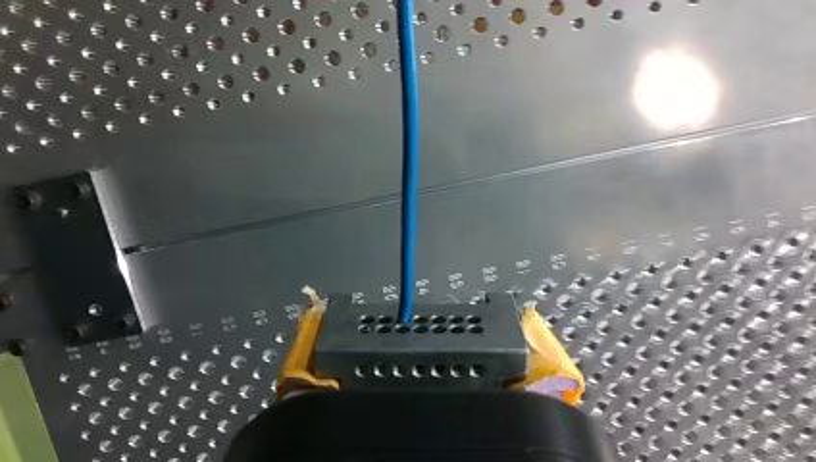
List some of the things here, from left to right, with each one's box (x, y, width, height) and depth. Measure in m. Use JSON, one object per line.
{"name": "green block", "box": [0, 354, 58, 108], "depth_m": 0.371}
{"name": "black metal bracket", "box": [13, 171, 129, 174], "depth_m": 0.345}

